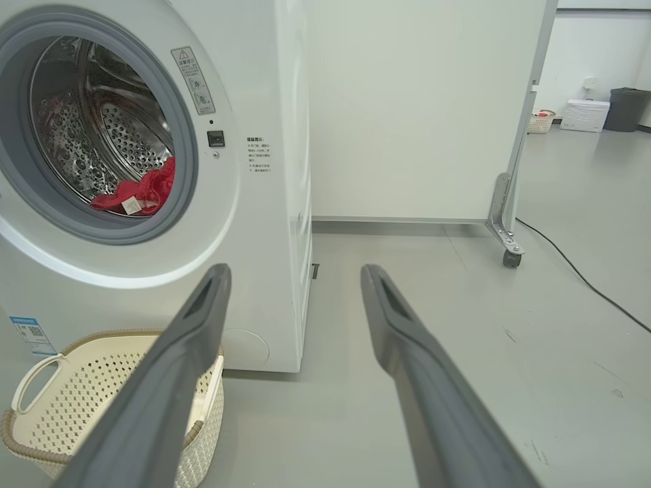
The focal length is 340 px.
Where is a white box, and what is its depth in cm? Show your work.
Position in the image: (584, 115)
Endpoints: (564, 113), (606, 117)
Apparent span = √((606 − 564)² + (117 − 113)²) = 42 px
Real span ≈ 27.2 cm
Depth = focal length × real span / apparent span = 340 × 27.2 / 42 = 220.2 cm
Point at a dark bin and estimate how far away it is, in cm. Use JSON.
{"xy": [628, 109], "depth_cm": 214.7}
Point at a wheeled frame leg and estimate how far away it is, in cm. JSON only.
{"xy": [506, 238], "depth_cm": 94.8}
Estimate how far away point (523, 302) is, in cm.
79.4
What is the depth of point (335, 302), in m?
0.819
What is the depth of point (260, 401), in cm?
58.9
